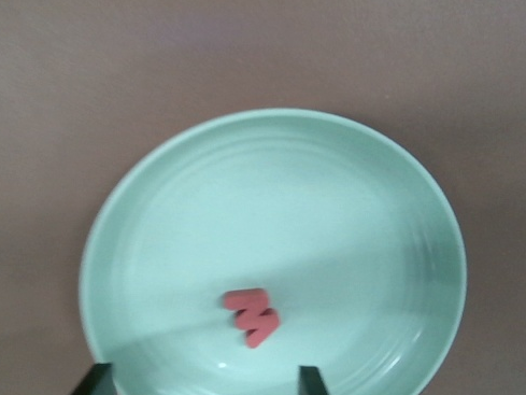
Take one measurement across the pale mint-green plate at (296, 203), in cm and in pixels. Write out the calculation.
Real span: about 19.6 cm
Edge pixels: (92, 350), (451, 211)
Apparent span = sqrt((451 - 92)^2 + (350 - 211)^2) = 385 px
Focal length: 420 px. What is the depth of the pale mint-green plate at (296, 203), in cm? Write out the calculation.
Depth = focal length * real span / apparent span = 420 * 19.6 / 385 = 21.4 cm
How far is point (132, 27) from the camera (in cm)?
19.8
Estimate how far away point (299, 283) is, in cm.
23.4
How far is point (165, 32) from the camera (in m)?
0.199
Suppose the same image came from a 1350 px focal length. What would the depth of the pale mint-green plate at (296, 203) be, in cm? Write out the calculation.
Depth = focal length * real span / apparent span = 1350 * 19.6 / 385 = 68.7 cm
